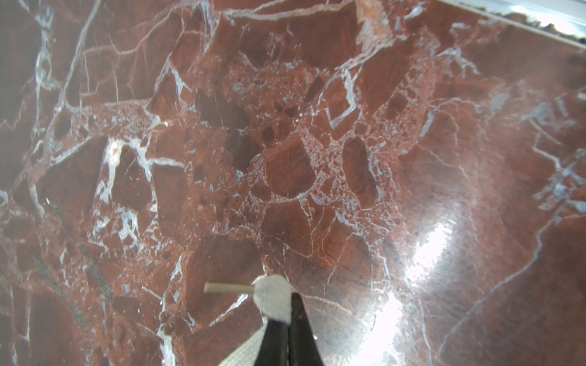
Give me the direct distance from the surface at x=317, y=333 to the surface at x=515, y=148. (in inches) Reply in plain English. The actual distance between the surface at x=317, y=333 and the surface at x=515, y=148 is close to 5.8 inches.
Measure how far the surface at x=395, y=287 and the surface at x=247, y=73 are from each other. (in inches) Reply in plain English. Straight-line distance, the surface at x=395, y=287 to the surface at x=247, y=73: 6.2 inches.
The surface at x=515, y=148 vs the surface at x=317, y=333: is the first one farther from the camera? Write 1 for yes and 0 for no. 0
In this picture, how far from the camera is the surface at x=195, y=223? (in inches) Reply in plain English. The estimated depth of the surface at x=195, y=223 from the camera is 6.0 inches.
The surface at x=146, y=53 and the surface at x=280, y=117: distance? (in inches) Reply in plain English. From the surface at x=146, y=53 to the surface at x=280, y=117 it is 4.8 inches.
